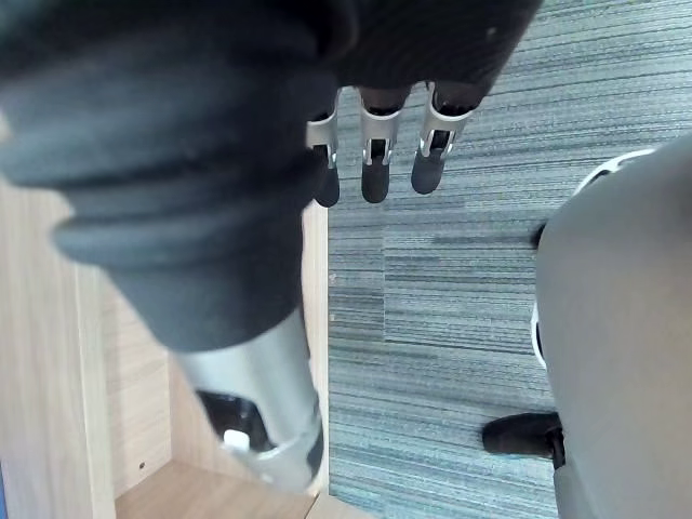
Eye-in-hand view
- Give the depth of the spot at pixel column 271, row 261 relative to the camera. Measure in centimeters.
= 5.0
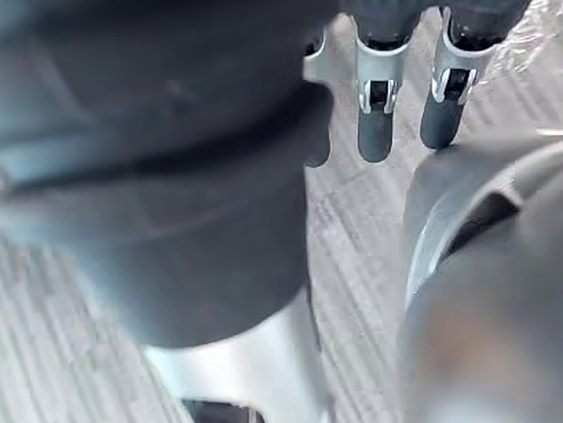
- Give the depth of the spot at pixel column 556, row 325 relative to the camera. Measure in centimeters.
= 7.2
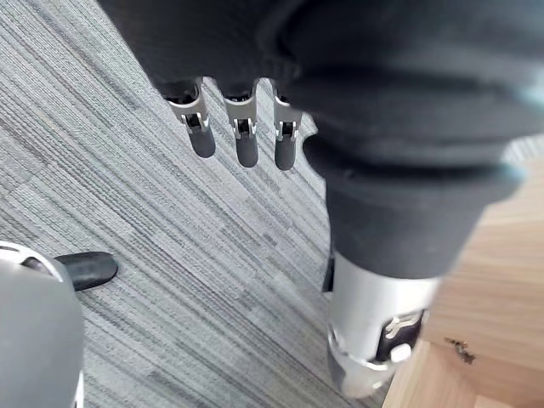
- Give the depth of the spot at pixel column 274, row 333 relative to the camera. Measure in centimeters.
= 64.1
